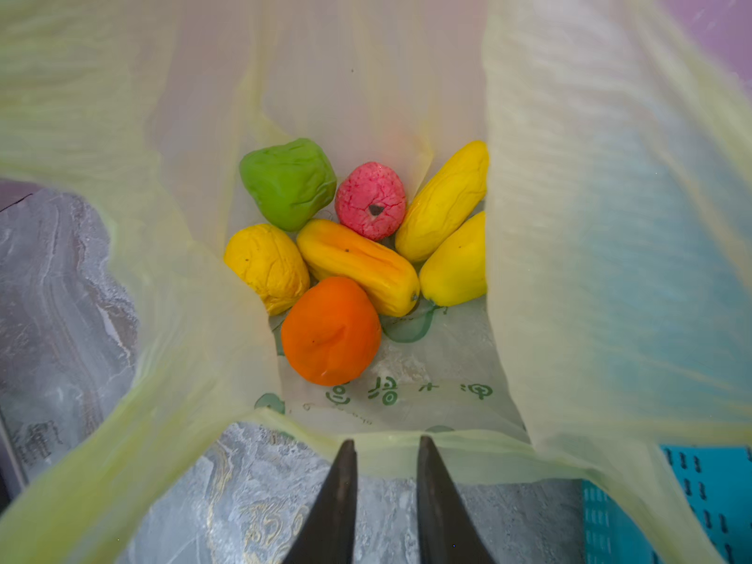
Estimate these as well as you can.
Operator: From the camera's view, can you rule out the orange fruit @ (331, 325) being to the left of the bigger yellow fruit @ (450, 196)? Format: JSON
Robot: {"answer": "no"}
Operator: Passing an item from the spot of the orange fruit @ (331, 325) to the spot of the bigger yellow fruit @ (450, 196), which image direction does it move: right or left? Format: JSON
Robot: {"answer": "right"}
